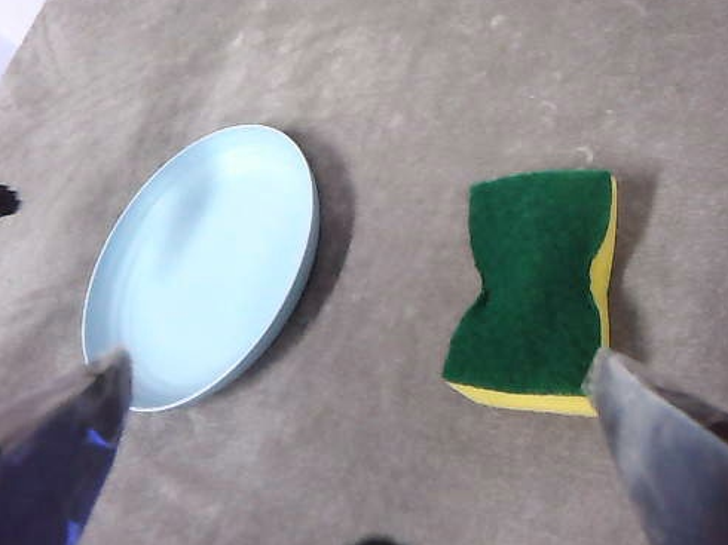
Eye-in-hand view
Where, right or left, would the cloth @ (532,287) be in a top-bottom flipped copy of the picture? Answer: Right.
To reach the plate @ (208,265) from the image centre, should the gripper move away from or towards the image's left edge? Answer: Towards.
